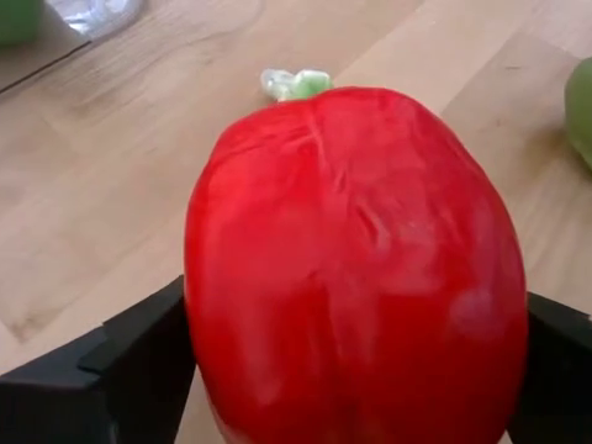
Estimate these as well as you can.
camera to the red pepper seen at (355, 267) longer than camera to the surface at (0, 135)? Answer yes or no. No
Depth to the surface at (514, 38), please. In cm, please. The camera is 20.0 centimeters from the surface at (514, 38).
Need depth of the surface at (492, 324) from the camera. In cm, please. Approximately 6.7 centimeters.
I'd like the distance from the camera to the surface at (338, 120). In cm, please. About 8.3 centimeters from the camera.
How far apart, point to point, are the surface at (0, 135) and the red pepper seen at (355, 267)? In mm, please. approx 166 millimeters
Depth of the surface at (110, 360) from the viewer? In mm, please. It's roughly 62 millimeters from the lens.
